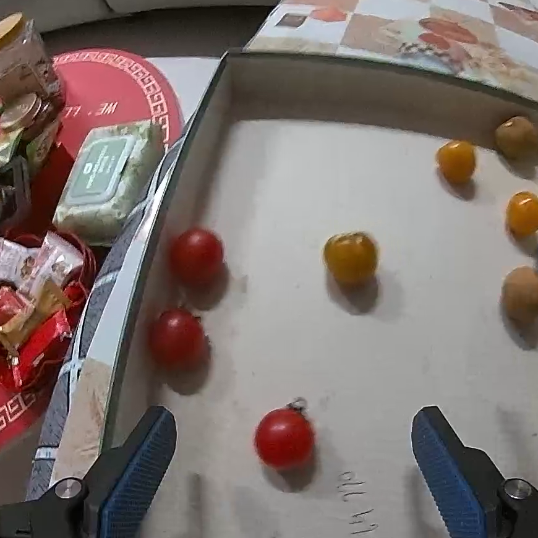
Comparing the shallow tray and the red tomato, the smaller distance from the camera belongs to the red tomato.
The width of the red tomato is 0.8 in.
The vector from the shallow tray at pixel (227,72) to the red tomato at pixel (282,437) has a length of 7.3 in.
